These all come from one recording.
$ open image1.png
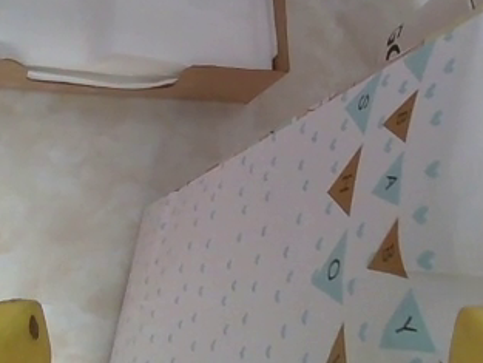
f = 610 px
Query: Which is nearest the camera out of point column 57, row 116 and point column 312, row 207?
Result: Point column 312, row 207, I think.
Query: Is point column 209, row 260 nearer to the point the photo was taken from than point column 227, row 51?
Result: yes
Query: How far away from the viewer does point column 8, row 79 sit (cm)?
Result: That's 32 centimetres.
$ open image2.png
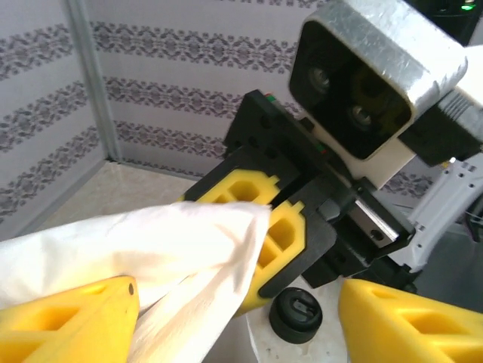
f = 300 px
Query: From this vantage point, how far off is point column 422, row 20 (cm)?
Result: Maybe 8 centimetres.
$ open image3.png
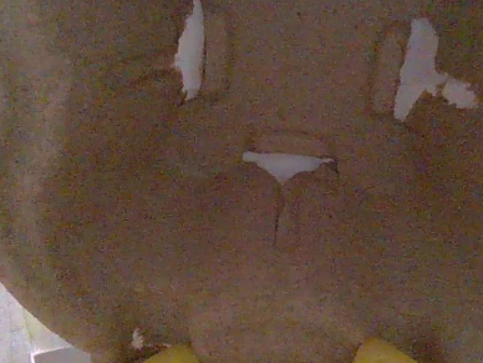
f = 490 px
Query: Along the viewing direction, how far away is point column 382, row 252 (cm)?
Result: Approximately 9 centimetres.
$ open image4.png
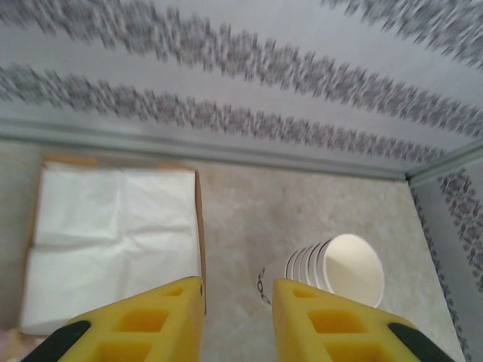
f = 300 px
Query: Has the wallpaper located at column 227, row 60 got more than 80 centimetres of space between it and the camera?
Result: no
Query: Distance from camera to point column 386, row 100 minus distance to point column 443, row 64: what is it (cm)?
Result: Roughly 7 centimetres farther from the camera.
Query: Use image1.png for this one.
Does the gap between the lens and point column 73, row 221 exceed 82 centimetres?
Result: no
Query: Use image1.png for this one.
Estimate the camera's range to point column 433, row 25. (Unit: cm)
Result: Close to 37 centimetres.
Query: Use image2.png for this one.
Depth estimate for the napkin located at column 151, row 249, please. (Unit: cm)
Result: Close to 9 centimetres.
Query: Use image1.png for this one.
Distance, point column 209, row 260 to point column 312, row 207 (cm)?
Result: Around 8 centimetres.
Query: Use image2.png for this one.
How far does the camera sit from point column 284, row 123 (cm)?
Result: Depth: 14 centimetres.
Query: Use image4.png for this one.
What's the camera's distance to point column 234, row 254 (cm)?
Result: Approximately 49 centimetres.
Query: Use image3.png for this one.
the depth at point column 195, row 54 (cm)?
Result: 10 centimetres, roughly.
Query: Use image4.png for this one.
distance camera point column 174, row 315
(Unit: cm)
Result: It's 7 centimetres away.
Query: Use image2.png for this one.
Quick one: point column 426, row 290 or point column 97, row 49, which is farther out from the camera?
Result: That's point column 97, row 49.
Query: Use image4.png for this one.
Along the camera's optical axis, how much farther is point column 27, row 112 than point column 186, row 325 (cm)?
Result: It's 36 centimetres farther away.
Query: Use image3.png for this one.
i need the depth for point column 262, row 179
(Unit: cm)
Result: Estimated at 11 centimetres.
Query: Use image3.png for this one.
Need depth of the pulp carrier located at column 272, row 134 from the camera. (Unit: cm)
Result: Roughly 11 centimetres from the viewpoint.
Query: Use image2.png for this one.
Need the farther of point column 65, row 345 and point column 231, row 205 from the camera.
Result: Point column 231, row 205, it's more distant.
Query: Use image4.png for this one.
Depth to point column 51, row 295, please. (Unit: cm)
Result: Depth: 33 centimetres.
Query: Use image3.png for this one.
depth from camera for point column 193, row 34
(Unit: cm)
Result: About 10 centimetres from the camera.
